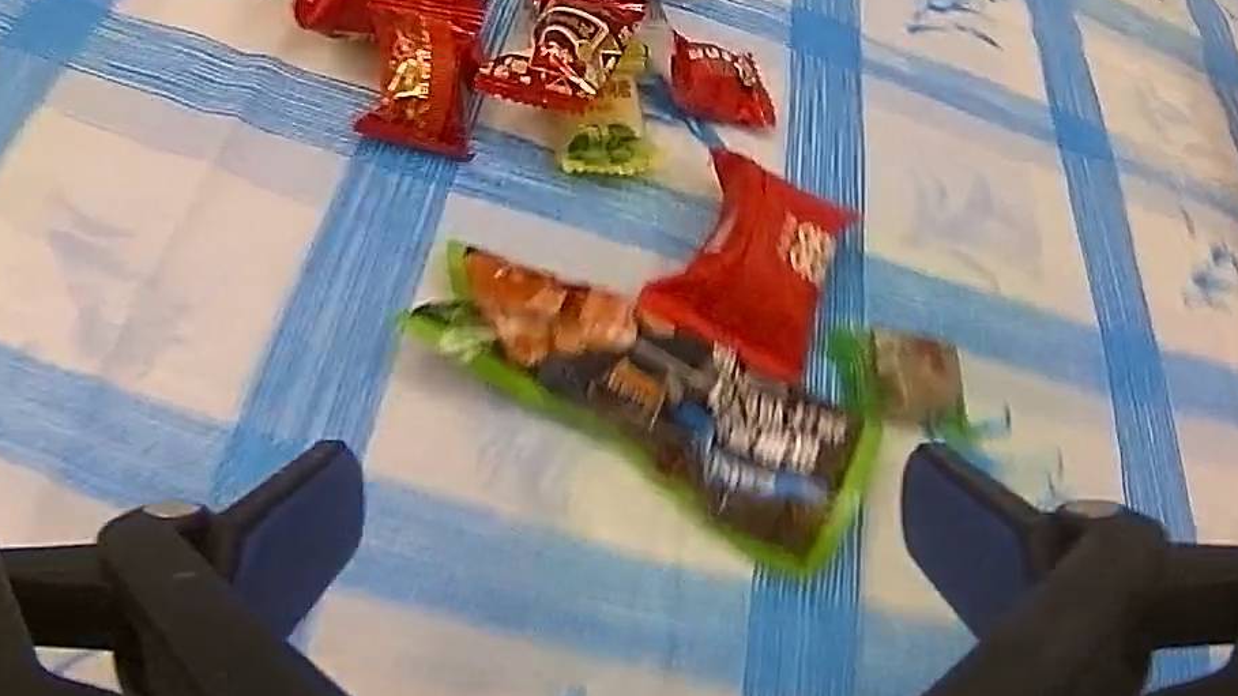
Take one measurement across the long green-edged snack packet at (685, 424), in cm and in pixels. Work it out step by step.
Real span ≈ 10.7 cm
Edge pixels: (433, 301), (857, 509)
Span in the image = √((857 − 433)² + (509 − 301)²) = 472 px
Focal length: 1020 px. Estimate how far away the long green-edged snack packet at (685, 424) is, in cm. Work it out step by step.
Distance = focal length × real span ÷ span in the image = 1020 × 10.7 ÷ 472 = 23.1 cm
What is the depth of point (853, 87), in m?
0.356
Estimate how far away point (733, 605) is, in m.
0.218
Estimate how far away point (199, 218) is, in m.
0.239
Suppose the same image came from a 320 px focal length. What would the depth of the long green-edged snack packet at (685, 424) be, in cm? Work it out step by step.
Distance = focal length × real span ÷ span in the image = 320 × 10.7 ÷ 472 = 7.3 cm
